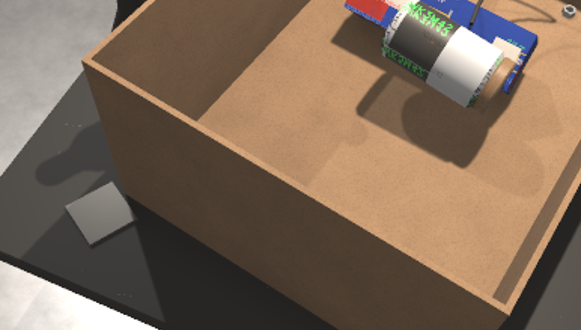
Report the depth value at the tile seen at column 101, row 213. approx. 78.1 centimetres
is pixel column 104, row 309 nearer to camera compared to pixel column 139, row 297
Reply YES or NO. NO
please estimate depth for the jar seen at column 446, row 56 approx. 77.3 centimetres
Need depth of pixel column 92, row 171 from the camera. approx. 81.4 centimetres
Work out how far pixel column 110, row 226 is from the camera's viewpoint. approx. 77.2 centimetres
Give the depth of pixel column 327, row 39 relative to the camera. approx. 92.8 centimetres
